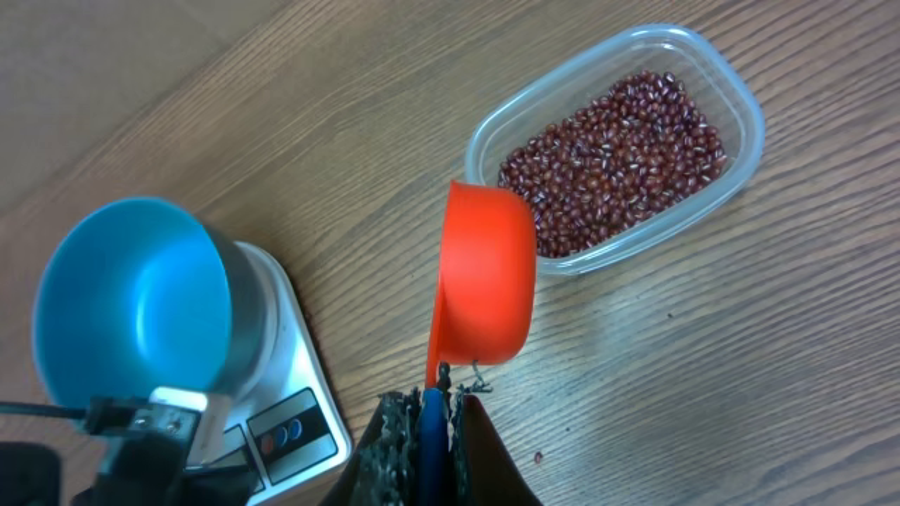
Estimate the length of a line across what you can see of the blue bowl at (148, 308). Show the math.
Real span ≈ 16.8 cm
Opposite edges: (35, 308), (261, 289)
Span in pixels = √((261 − 35)² + (308 − 289)²) = 227 px
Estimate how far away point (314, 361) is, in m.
0.36
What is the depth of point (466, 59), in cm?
38.9
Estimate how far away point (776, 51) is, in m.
0.31
